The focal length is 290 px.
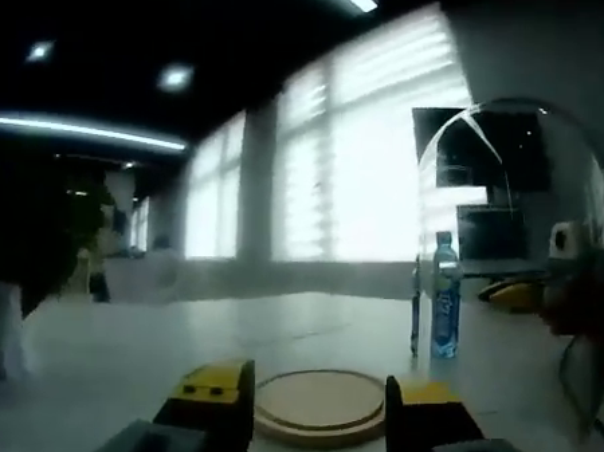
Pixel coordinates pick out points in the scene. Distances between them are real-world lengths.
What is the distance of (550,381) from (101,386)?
57.7 centimetres

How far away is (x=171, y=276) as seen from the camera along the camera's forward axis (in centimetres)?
211.8

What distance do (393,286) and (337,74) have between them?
179.5 centimetres

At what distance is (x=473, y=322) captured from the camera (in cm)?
59.7

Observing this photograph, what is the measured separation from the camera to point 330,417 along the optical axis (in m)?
0.22

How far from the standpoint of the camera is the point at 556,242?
25.9 centimetres

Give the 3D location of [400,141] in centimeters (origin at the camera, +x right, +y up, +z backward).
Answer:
(62.6, 55.5, -169.9)

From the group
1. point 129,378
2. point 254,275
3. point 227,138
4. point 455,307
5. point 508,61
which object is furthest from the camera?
point 227,138

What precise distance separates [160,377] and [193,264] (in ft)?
12.03

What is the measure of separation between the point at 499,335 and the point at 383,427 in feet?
1.36

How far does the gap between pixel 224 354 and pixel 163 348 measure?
131 mm

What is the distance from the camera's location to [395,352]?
44.9 centimetres

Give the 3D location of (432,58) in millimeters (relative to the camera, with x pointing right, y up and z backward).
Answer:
(856, 1167, -1537)

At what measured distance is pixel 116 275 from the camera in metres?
1.10

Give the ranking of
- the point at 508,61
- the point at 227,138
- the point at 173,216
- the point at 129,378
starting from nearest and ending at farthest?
the point at 129,378 → the point at 508,61 → the point at 227,138 → the point at 173,216

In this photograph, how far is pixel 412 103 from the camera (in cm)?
164.6

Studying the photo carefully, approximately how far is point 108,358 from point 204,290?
324.1 centimetres

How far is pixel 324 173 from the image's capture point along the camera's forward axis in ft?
7.11

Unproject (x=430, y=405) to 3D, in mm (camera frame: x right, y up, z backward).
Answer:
(42, -61, -74)

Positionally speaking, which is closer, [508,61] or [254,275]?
[508,61]

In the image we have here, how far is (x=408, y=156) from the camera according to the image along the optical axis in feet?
5.39

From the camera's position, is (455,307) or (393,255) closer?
(455,307)

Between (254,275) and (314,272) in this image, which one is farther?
(254,275)
